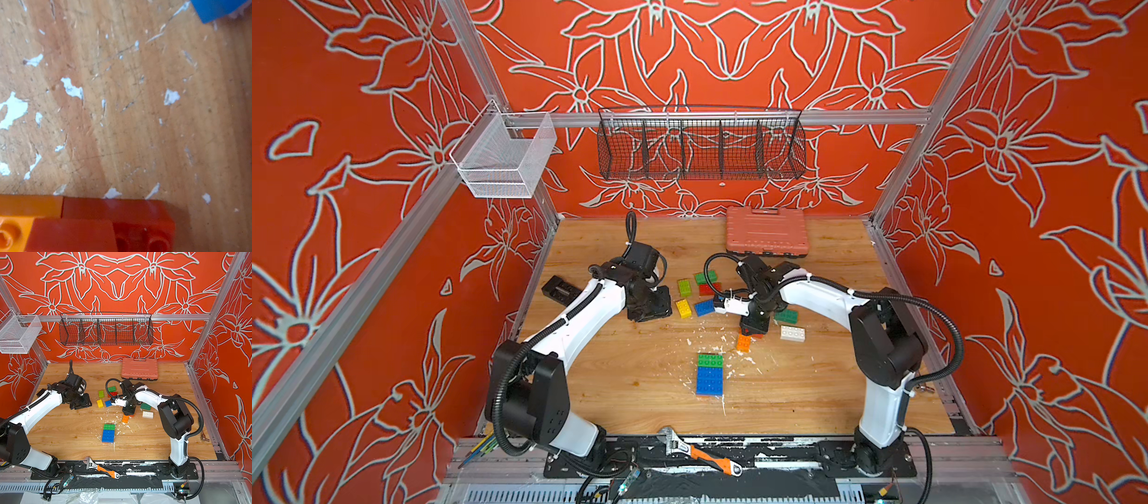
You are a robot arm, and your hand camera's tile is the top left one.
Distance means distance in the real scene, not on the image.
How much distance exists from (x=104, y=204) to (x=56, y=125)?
0.04 metres

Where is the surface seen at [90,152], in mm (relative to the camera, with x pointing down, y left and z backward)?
(12, 18, -116)

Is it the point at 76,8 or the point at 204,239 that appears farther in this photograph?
the point at 204,239

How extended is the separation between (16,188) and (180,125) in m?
0.08

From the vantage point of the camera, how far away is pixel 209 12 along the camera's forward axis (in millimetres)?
105

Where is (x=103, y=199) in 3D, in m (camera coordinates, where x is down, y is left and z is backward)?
(0.034, 0.012, -0.120)

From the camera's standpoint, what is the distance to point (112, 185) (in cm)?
12.1

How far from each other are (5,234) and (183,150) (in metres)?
0.09

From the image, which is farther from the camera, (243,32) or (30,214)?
(243,32)

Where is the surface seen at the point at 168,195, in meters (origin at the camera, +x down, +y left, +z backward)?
(0.032, -0.019, -0.127)

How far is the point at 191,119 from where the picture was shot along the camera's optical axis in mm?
122

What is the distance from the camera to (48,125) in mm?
110

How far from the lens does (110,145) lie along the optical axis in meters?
0.12

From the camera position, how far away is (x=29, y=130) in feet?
0.36

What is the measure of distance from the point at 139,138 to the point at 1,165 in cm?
6.8

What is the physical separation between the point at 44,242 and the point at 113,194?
0.05 metres

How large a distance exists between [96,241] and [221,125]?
78 millimetres

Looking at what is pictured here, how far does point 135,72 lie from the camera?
113 millimetres

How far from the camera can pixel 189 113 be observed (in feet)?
0.40

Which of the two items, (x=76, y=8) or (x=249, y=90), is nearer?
(x=76, y=8)

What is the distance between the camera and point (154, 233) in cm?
10.5
